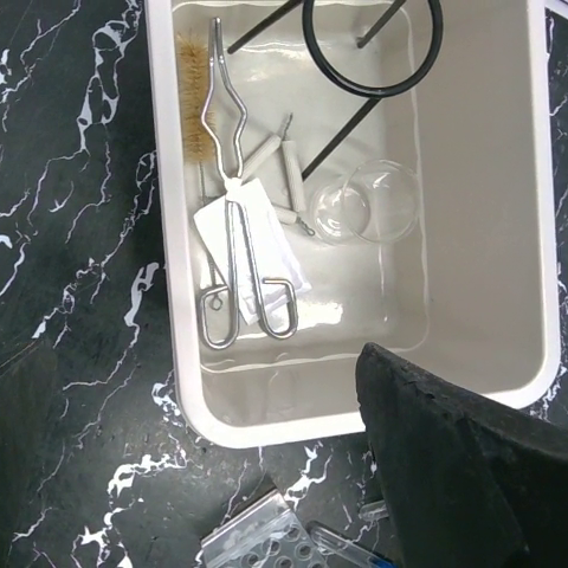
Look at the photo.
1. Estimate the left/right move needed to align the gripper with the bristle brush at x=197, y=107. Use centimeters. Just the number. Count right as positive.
-0.7
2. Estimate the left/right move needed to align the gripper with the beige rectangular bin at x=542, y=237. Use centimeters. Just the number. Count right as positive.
18.5
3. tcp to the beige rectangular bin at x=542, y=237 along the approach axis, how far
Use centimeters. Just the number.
11.8
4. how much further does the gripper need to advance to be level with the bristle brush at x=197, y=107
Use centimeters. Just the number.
25.8
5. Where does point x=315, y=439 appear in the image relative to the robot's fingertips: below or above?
below
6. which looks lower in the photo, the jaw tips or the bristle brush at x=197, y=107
the jaw tips
